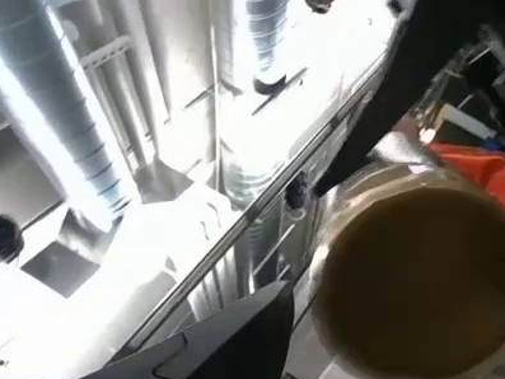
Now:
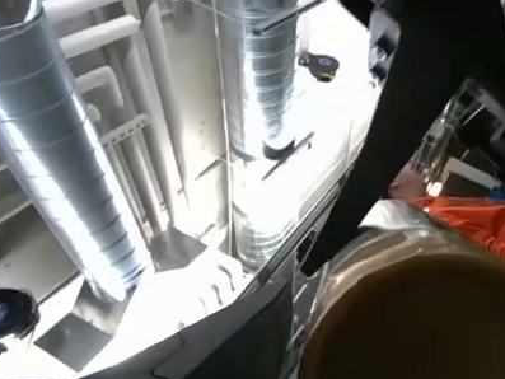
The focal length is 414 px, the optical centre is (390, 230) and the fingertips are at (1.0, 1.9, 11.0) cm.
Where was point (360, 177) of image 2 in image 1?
[375, 107]
